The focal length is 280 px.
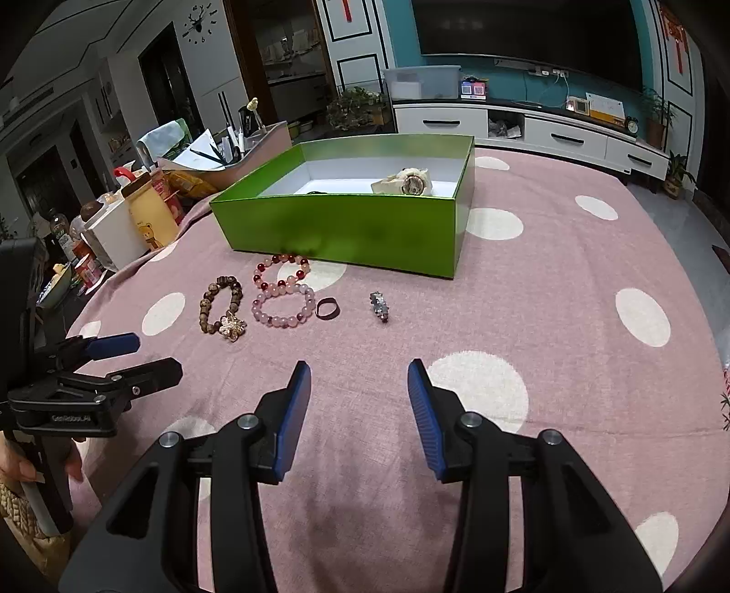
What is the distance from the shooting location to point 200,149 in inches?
19.53

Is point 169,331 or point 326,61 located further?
point 326,61

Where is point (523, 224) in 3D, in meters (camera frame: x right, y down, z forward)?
(0.181, -0.080, 0.269)

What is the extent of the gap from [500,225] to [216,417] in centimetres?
32.3

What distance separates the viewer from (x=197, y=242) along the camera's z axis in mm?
384

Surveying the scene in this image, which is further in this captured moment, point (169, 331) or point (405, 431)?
point (169, 331)

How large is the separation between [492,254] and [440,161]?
0.583ft

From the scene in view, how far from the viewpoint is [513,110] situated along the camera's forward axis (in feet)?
4.05

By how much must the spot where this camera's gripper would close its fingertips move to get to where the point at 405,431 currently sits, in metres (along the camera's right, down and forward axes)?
(0.025, 0.042, 0.020)

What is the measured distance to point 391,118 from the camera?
1713mm

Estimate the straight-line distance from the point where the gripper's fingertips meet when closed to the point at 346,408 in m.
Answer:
0.05

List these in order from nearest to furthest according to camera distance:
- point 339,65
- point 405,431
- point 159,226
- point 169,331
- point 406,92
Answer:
point 405,431 → point 169,331 → point 159,226 → point 406,92 → point 339,65

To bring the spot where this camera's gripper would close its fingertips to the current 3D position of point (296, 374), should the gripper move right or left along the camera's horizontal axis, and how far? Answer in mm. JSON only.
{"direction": "left", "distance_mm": 27}

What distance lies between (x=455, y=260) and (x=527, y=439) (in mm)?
169

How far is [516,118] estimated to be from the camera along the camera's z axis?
4.397 feet

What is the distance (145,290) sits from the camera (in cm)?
32.2

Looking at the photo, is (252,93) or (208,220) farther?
(252,93)

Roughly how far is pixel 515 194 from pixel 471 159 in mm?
99

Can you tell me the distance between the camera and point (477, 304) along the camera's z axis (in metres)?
0.20

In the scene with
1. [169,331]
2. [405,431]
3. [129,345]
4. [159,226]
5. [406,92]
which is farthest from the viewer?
[406,92]

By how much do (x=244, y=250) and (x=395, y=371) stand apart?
0.24 meters

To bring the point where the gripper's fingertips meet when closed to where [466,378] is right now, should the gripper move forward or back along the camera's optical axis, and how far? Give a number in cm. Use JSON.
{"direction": "forward", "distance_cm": 3.6}

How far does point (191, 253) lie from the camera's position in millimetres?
363

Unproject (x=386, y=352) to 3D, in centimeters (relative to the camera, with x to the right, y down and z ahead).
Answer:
(1.7, 3.9, 19.1)

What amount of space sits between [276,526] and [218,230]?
1.345ft

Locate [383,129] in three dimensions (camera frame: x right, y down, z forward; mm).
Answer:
(164, -1197, 1765)

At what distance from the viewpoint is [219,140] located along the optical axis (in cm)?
54.4
